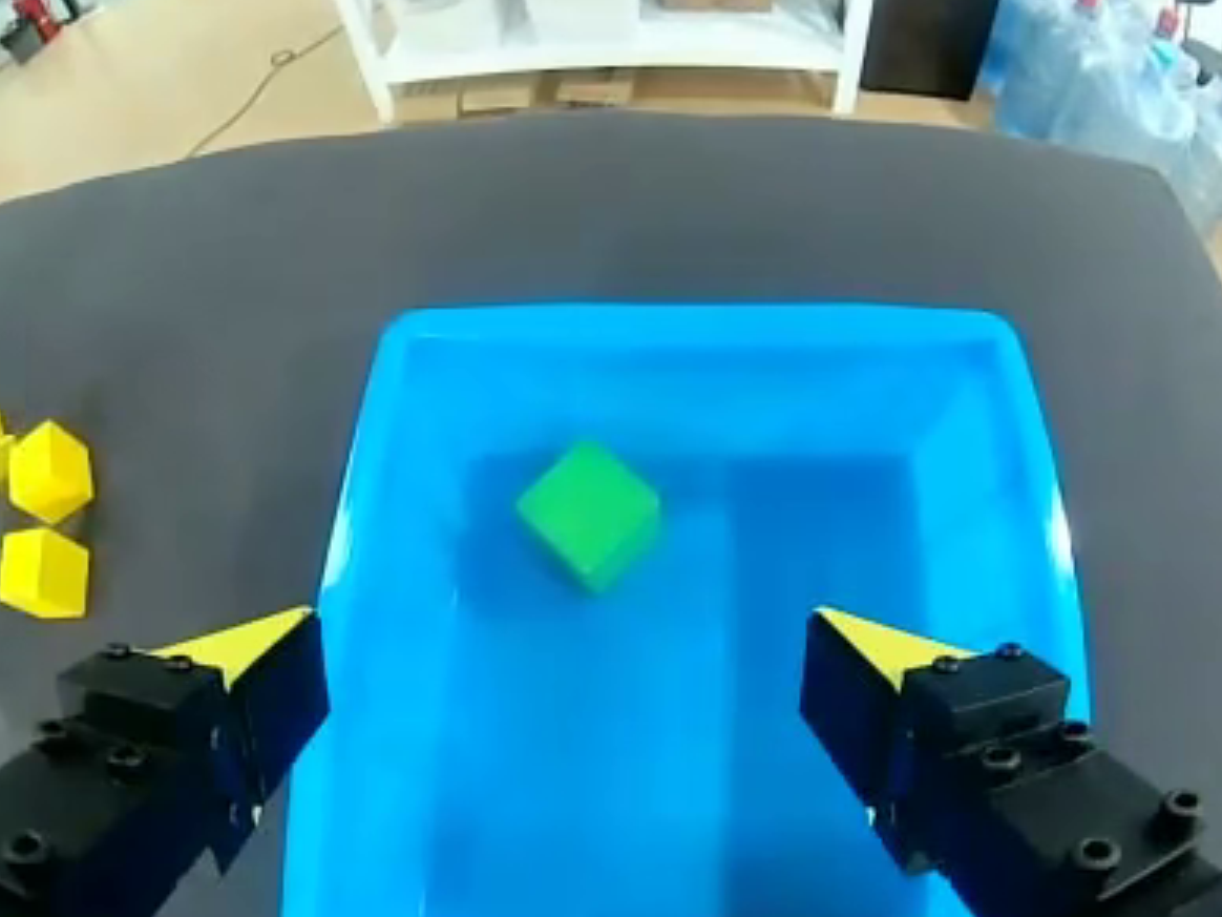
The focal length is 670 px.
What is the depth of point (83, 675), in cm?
6.2
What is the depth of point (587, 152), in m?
0.302
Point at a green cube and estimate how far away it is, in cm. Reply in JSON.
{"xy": [590, 505], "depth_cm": 18.4}
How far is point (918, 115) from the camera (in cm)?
131.3
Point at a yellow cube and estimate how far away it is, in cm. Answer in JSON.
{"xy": [51, 464], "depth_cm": 21.4}
